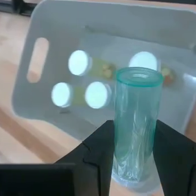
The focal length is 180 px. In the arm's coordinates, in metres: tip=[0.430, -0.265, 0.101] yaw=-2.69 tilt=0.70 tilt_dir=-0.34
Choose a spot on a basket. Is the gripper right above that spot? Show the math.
Basket: at (120, 43)
Spot straight below the gripper: (133, 126)
Offset right in the image ≈ -0.067 m
Offset up in the image ≈ 0.103 m
Image right, in the arm's axes = (cos(yaw), sin(yaw)) = (cos(-2.69), sin(-2.69)) = (-0.900, -0.436)
Image up, in the arm's axes = (-sin(yaw), cos(yaw)) = (0.436, -0.900)
Move = offset right × image right + offset up × image up = -0.067 × (-0.900, -0.436) + 0.103 × (0.436, -0.900) = (0.105, -0.063) m
Goal = tip + move = (0.430, -0.265) + (0.105, -0.063) = (0.535, -0.328) m
Distance to move = √(0.105² + (-0.063)²) = 0.122 m
Lined up (within 0.02 m)? 0.122 ≥ 0.02, so no
